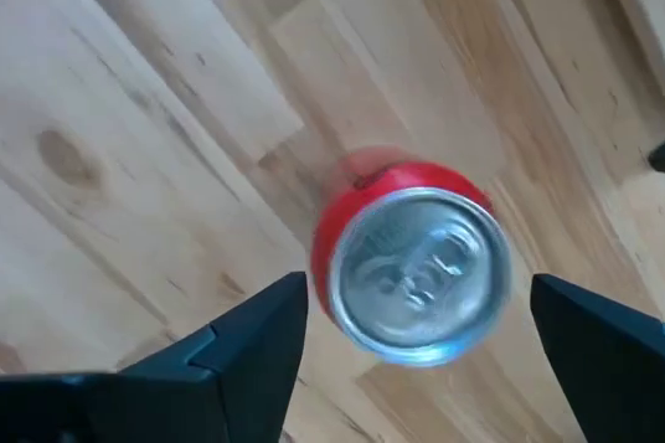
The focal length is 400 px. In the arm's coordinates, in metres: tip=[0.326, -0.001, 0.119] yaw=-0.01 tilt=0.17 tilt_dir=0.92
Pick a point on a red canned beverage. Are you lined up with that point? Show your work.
Red canned beverage: at (411, 262)
Where the gripper would land: (416, 260)
Offset right in the picture ≈ -0.001 m
Offset up in the picture ≈ 0.000 m
Picture right, in the arm's axes = (cos(yaw), sin(yaw)) = (cos(-0.01), sin(-0.01)) = (1.000, -0.010)
Picture up, in the arm's axes = (-sin(yaw), cos(yaw)) = (0.010, 1.000)
Move = offset right × picture right + offset up × picture up = -0.001 × (1.000, -0.010) + 0.000 × (0.010, 1.000) = (-0.001, 0.000) m
New position = tip + move = (0.326, -0.001) + (-0.001, 0.000) = (0.325, -0.001) m
Length of the move = √((-0.001)² + 0.000²) = 0.001 m
Lined up (within 0.02 m)? 0.001 < 0.02, so yes
